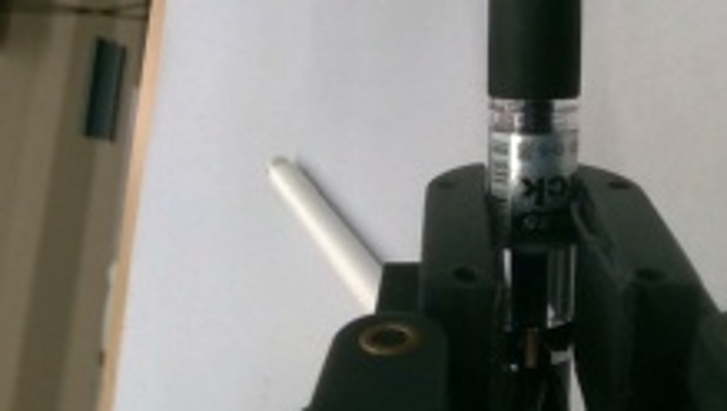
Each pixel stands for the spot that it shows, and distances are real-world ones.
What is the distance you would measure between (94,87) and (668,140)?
1.491 metres

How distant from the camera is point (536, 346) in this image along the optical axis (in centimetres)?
8.9

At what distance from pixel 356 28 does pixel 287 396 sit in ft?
0.473

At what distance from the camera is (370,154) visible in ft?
0.857

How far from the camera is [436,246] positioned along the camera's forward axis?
0.281 ft

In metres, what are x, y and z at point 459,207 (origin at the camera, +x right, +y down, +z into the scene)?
(0.013, 0.000, 0.094)

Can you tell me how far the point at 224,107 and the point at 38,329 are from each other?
3.750ft

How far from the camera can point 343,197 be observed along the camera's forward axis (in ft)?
0.892

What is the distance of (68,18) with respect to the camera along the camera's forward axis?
1495mm

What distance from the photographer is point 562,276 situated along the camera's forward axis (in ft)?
0.292

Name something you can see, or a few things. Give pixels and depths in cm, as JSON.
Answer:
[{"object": "black pen", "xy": [532, 1], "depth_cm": 8.4}]

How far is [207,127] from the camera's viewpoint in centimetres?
39.2

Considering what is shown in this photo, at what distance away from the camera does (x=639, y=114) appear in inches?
6.60

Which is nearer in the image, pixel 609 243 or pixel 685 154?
pixel 609 243

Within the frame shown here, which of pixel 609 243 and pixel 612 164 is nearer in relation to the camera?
pixel 609 243

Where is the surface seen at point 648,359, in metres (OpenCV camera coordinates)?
(0.030, 0.016, 0.074)

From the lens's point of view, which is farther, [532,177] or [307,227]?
[307,227]
